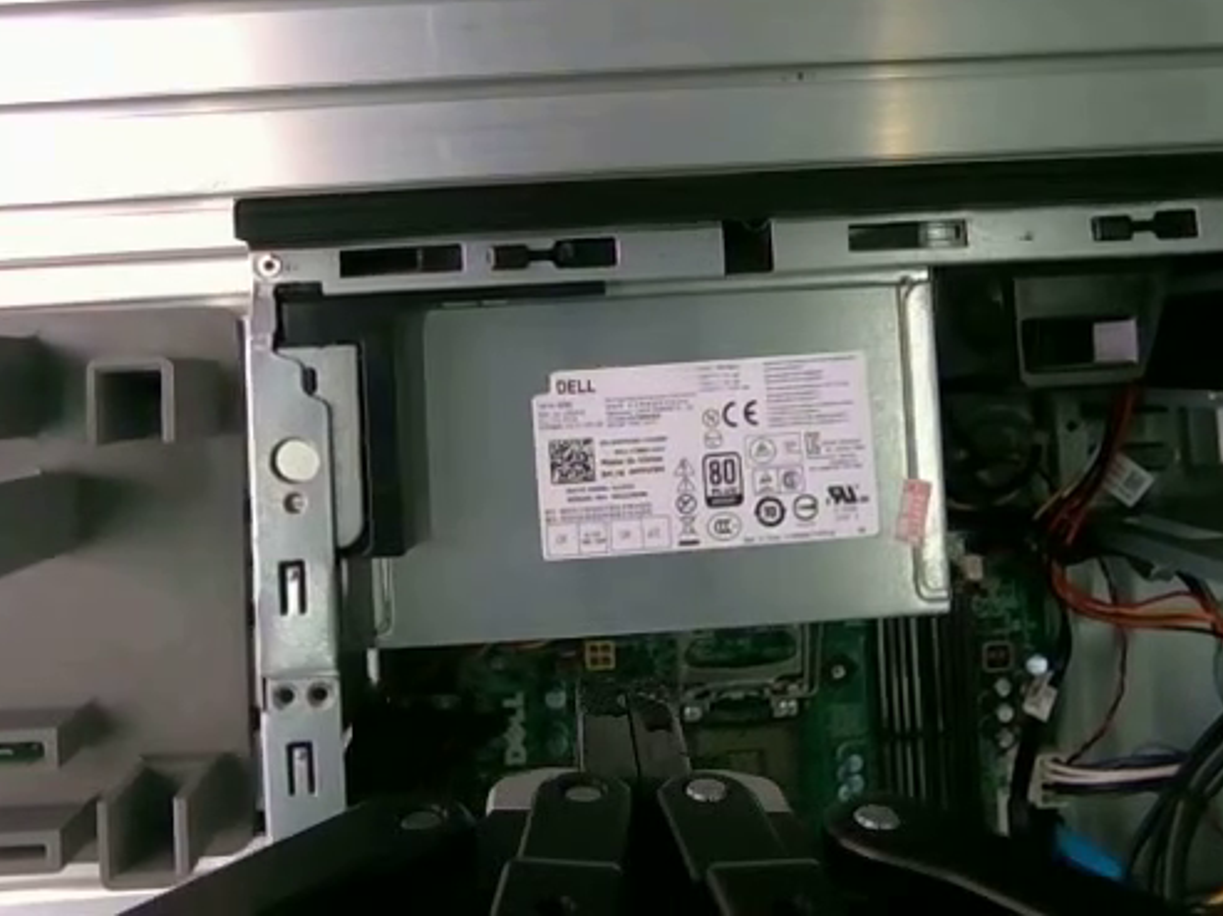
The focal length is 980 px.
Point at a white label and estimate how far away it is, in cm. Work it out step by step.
Location: (695, 455)
Opposite edges: (536, 467), (868, 445)
Span in the image = √((868 - 536)² + (467 - 445)²) = 333 px
Actual span ≈ 7.5 cm
Depth = focal length × actual span / span in the image = 980 × 7.5 / 333 = 22.1 cm
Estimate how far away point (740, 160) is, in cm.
38.4
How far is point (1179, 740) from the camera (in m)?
0.354
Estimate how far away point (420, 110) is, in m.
0.382
